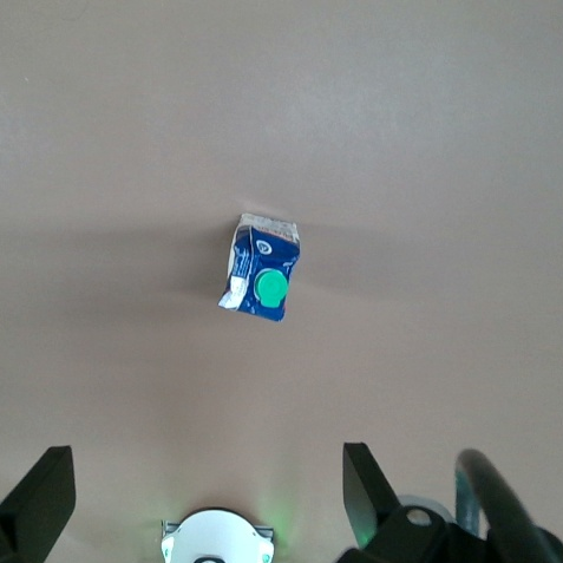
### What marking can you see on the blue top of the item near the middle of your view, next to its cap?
There is a small white oval marking on it.

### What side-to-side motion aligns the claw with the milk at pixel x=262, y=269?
right 3.6 centimetres

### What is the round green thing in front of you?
A carton cap

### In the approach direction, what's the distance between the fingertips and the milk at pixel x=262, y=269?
approximately 28.7 centimetres

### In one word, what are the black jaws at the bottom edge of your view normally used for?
Gripping

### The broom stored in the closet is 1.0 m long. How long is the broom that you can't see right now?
The broom is 1.0 m long.

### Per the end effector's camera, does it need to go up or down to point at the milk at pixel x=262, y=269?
up

